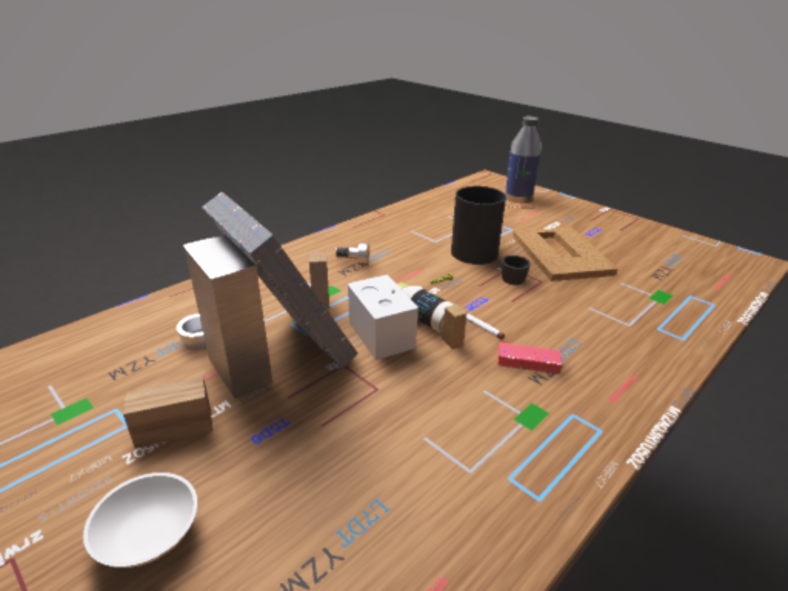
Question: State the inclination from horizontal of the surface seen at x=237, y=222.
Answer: Around 26°.

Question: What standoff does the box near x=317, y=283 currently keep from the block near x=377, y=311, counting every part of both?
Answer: Around 0.049 m.

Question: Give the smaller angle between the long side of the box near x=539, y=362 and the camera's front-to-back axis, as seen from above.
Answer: Around 79°.

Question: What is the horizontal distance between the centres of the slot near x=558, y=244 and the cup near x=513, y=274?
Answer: Around 0.150 m.

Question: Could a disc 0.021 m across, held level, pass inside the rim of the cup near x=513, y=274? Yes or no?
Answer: Yes.

